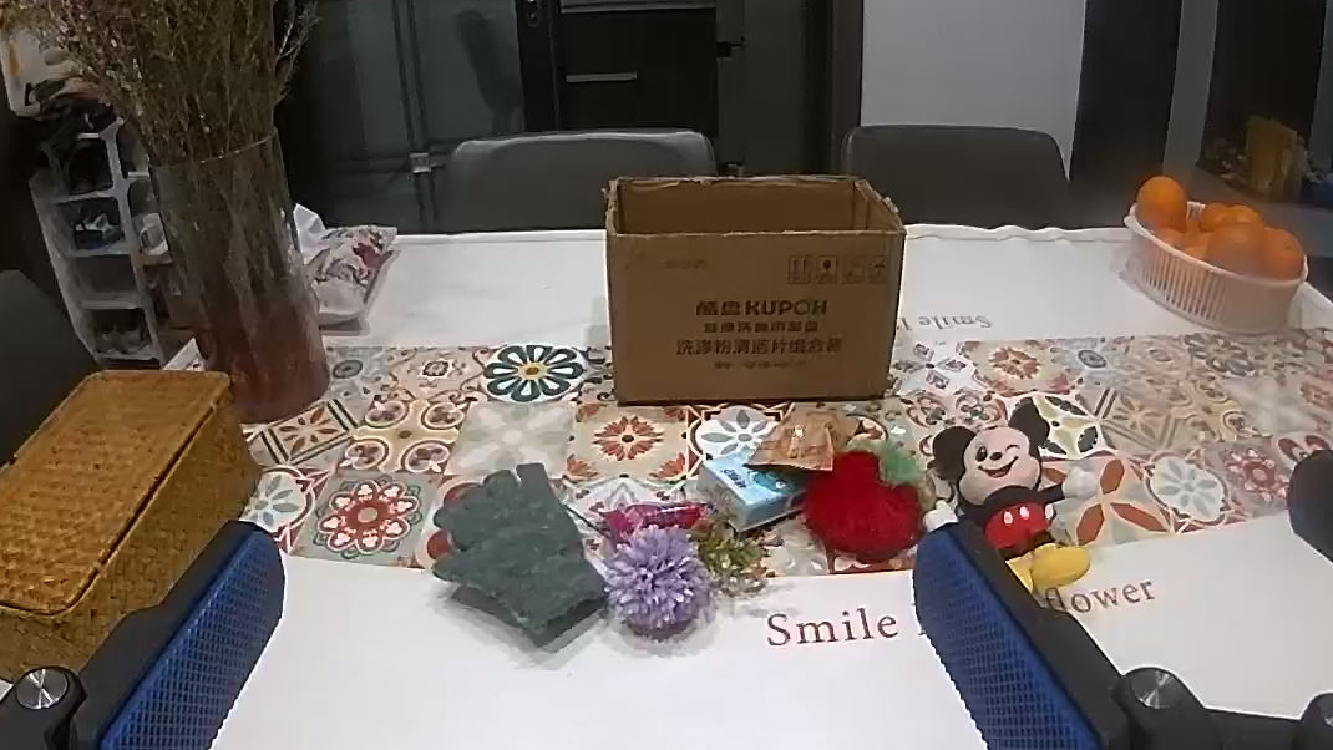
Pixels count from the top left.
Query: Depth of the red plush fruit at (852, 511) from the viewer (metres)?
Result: 0.449 m
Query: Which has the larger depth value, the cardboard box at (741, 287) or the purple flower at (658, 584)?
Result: the cardboard box
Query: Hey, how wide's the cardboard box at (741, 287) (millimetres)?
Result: 226 mm
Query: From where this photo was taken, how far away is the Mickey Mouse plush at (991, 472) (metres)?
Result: 0.462 m
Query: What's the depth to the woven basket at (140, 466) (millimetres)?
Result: 436 mm
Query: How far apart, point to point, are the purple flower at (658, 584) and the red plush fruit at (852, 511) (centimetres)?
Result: 13.5 cm
